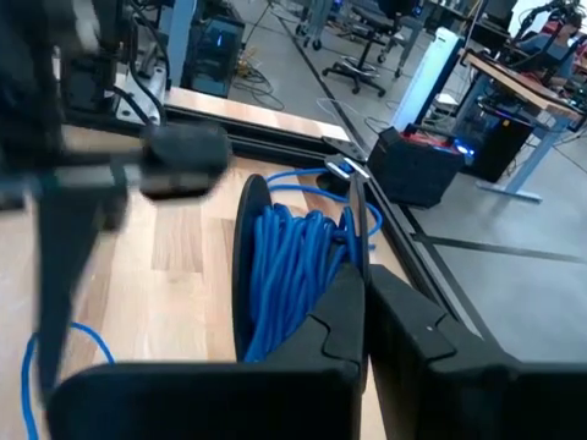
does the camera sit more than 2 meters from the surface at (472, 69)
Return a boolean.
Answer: True
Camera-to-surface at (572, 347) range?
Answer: 1.76 meters
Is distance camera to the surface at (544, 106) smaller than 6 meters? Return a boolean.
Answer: True
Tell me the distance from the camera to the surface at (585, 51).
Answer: 3.01 meters
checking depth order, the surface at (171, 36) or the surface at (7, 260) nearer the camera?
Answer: The surface at (7, 260)
